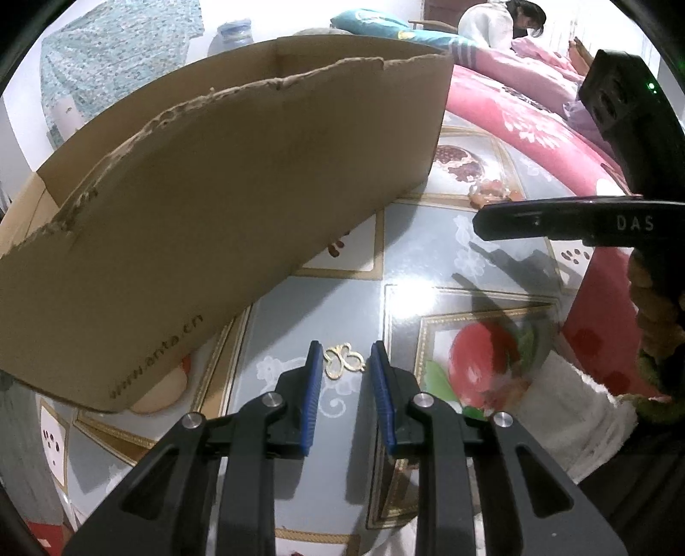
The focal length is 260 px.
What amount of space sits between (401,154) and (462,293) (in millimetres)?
94

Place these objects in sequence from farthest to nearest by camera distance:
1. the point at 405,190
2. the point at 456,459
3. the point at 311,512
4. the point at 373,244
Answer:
1. the point at 405,190
2. the point at 373,244
3. the point at 311,512
4. the point at 456,459

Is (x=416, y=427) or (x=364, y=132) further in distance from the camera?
(x=364, y=132)

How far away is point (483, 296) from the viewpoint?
0.144 metres

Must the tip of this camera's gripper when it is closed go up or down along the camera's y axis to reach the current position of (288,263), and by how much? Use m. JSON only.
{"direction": "up", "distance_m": 0.049}

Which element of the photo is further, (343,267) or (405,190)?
(405,190)

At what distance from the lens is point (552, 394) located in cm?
11.1

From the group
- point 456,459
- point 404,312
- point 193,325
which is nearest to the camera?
point 456,459

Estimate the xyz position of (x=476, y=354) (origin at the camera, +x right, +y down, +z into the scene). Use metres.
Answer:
(0.072, 0.036, 0.126)

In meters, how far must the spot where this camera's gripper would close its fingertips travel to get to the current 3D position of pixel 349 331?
0.014

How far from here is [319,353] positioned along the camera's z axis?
0.377 ft

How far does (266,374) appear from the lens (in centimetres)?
12.2

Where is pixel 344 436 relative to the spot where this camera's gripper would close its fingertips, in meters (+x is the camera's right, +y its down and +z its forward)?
(0.001, 0.033, -0.023)

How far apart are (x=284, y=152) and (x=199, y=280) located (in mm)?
63

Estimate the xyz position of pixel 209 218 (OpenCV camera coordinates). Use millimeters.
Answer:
(-49, -25, 85)

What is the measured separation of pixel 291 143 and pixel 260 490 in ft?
0.357

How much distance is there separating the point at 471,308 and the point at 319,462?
11.6 centimetres

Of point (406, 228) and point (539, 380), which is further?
point (406, 228)

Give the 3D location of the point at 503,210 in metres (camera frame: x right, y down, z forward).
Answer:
(0.087, -0.042, 0.118)

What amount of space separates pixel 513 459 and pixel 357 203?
0.146 metres

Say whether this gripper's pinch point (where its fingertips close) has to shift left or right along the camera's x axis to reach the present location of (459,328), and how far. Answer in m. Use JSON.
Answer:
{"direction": "right", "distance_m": 0.065}

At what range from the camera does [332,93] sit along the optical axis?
8.2cm

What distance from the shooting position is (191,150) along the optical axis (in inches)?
2.42

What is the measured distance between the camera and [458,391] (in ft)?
0.384

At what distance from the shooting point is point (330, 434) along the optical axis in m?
0.108

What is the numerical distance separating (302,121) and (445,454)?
0.378 feet

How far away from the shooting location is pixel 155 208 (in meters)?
0.065
